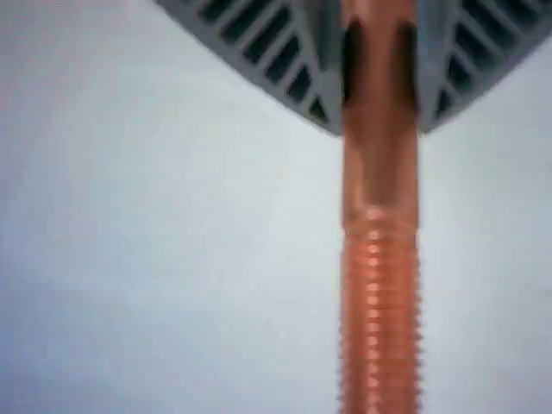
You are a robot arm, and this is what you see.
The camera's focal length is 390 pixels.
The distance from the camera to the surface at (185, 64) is 17 cm.
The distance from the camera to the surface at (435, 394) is 26 cm.
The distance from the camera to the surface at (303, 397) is 26 cm.
